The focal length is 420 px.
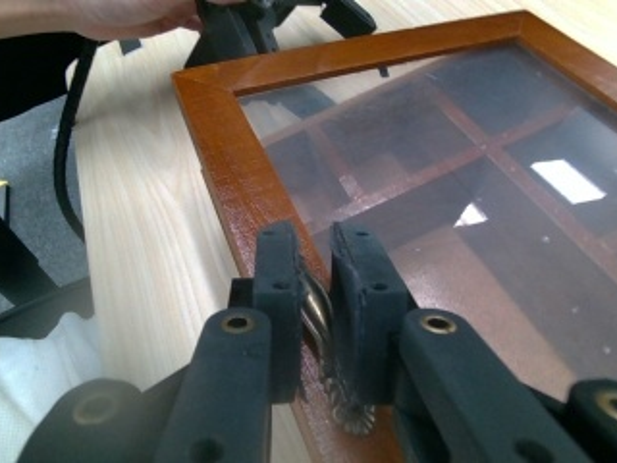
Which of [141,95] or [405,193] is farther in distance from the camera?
[141,95]

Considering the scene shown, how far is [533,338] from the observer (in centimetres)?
14.6

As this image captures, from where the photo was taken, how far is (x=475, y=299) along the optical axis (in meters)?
0.161

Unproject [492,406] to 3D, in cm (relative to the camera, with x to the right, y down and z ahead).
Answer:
(2.3, 2.2, 5.5)

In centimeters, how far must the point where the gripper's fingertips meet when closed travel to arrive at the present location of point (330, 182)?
8.1

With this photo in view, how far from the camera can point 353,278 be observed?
0.274 ft

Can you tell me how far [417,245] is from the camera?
6.86 inches

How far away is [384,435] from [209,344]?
49 mm

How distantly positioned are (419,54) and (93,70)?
0.318 metres

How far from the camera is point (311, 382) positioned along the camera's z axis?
0.096 m

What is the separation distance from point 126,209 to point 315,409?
243 mm

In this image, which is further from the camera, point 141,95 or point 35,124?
point 35,124

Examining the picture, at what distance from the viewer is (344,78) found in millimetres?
231

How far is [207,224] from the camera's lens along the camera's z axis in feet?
0.887

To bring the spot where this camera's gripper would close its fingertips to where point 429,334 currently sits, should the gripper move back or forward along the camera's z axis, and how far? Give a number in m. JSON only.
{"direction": "back", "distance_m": 0.044}

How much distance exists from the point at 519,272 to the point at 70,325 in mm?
339

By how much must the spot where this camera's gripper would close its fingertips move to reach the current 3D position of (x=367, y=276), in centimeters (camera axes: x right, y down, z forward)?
(1.2, 0.2, -3.0)

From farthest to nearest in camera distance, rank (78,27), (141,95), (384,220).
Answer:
(141,95), (78,27), (384,220)

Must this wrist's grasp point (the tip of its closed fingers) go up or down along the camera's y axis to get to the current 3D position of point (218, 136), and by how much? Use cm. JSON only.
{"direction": "up", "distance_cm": 4.9}

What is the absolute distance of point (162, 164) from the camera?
30.7 centimetres

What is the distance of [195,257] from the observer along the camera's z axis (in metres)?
0.258

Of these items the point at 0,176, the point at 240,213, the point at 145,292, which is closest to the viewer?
the point at 240,213

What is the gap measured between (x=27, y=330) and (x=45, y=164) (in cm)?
118.3

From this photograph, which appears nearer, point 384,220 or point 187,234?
point 384,220

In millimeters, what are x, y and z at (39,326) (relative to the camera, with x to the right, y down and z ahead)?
(-281, 100, 415)

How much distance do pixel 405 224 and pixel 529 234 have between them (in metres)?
0.050

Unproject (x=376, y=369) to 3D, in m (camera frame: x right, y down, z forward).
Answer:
(0.013, 0.027, 0.082)
